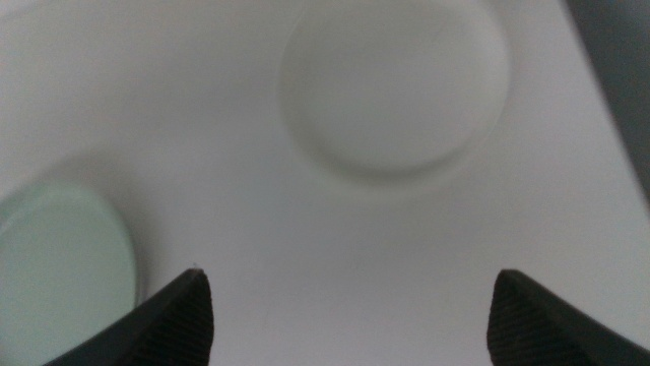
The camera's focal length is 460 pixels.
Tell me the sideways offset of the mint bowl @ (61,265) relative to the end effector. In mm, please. 256 millimetres to the left
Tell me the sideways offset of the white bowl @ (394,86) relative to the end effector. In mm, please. 51 millimetres to the right
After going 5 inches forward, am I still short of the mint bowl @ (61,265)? Yes
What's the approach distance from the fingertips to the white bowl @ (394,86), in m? 0.294 metres
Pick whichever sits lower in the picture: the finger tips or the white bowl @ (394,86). The finger tips
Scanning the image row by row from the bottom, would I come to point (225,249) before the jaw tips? No
